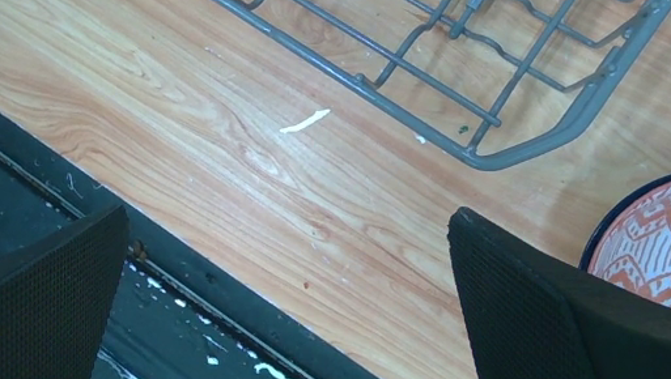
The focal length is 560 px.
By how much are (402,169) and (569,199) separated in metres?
0.095

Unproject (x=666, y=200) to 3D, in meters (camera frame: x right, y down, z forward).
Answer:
(0.157, 0.005, 0.274)

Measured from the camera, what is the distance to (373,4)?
33.7cm

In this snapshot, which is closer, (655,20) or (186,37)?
(655,20)

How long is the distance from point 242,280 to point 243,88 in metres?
0.124

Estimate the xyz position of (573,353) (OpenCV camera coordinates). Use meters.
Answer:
(0.033, 0.023, 0.083)

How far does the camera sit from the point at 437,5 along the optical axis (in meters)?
0.330

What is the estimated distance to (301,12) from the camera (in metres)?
0.346

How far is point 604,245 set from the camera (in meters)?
0.257

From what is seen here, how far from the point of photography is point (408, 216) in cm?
34.2

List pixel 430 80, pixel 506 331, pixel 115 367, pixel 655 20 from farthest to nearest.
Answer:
1. pixel 115 367
2. pixel 430 80
3. pixel 655 20
4. pixel 506 331

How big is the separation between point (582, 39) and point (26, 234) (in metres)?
0.384

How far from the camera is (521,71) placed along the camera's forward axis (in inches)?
12.40

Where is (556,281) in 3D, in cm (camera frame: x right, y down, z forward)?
(3.6, 1.5, 9.6)

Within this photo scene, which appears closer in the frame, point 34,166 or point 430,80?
point 430,80

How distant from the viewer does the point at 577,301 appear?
8.7 centimetres

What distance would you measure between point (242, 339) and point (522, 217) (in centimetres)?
19.2

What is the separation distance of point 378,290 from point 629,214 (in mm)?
149

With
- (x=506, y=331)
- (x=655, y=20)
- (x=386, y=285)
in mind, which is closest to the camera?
(x=506, y=331)

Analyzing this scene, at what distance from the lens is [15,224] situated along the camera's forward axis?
1.300 feet

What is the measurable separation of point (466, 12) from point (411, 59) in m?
0.041

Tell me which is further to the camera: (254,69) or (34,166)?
(34,166)

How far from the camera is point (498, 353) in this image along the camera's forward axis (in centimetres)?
11.5
